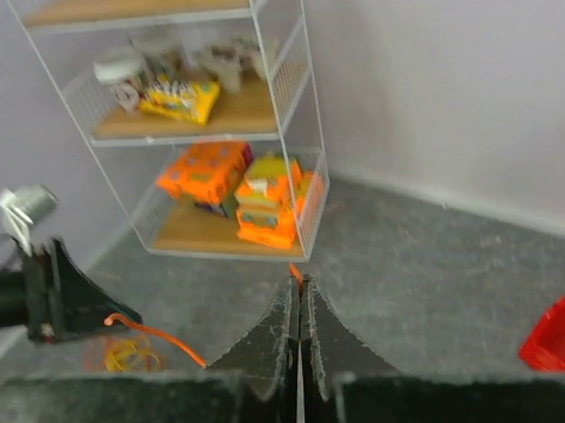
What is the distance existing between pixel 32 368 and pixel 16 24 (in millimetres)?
516

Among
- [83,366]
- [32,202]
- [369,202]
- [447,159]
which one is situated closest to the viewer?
[32,202]

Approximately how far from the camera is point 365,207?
0.833m

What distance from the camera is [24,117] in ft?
2.452

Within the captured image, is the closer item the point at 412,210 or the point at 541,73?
the point at 541,73

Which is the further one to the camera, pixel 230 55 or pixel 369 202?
pixel 369 202

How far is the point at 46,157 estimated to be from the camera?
0.793 m

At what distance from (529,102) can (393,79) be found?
20.6 centimetres

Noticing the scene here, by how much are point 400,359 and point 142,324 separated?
336 mm

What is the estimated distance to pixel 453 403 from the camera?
32mm

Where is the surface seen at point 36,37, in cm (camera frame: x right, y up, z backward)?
(-37.2, 26.3, -73.0)

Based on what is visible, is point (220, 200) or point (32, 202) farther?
point (220, 200)

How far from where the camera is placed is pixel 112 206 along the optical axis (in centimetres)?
92.5

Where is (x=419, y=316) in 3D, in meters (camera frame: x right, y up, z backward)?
(0.196, -0.150, -0.649)

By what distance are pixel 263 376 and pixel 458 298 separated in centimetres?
64.6

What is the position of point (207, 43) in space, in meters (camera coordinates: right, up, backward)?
(-0.121, 0.273, -0.774)

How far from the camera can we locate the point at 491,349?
0.591 metres

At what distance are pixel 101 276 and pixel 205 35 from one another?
0.452 metres

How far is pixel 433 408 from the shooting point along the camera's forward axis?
0.032 meters

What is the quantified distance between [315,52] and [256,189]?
0.251 meters

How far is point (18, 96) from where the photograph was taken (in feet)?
2.407

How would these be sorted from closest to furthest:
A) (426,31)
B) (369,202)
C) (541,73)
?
1. (541,73)
2. (426,31)
3. (369,202)

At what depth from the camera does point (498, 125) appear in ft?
2.249
